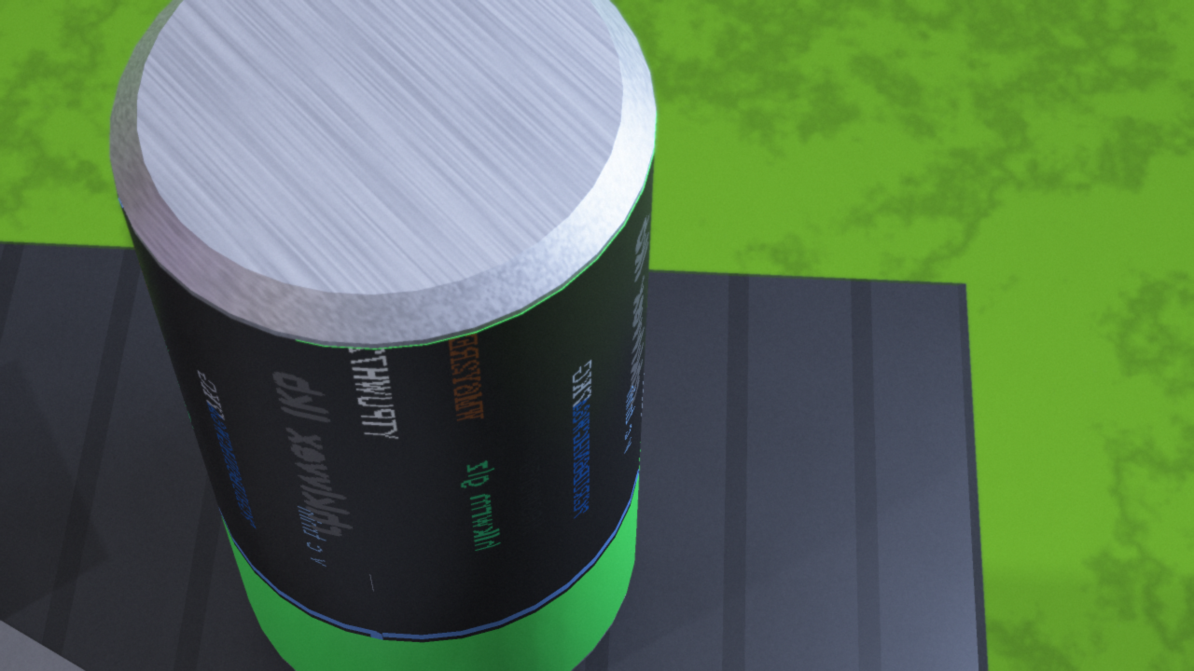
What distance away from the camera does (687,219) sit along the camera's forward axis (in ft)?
3.817

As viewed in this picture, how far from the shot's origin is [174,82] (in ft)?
0.802

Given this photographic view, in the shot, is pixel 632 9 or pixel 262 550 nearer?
pixel 262 550

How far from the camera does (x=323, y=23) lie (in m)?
0.249

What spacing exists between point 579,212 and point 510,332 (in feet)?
0.052

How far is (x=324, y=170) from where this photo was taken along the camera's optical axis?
23.7cm

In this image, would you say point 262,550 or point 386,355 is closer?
point 386,355

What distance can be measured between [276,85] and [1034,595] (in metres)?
0.852

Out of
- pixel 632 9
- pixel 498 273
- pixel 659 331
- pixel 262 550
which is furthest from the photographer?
pixel 632 9

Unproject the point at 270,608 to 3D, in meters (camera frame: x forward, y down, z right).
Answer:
(0.313, 0.042, -0.050)

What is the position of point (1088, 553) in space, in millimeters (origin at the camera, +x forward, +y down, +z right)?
(1052, 112, 253)

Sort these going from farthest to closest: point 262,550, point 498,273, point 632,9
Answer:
point 632,9 → point 262,550 → point 498,273

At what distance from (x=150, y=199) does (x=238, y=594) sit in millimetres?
121

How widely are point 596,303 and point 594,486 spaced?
47mm

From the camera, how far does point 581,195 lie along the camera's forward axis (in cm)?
23.6

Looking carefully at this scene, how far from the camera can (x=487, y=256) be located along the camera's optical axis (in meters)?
0.231

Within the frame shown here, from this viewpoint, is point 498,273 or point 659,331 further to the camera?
point 659,331

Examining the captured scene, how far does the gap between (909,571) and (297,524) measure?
0.387 feet

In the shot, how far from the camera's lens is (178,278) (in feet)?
0.768

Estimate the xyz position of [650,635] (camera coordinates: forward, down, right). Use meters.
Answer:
(0.339, 0.050, 0.009)

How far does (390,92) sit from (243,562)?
95mm

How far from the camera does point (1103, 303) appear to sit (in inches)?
44.66

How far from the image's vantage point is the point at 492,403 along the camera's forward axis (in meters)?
0.246
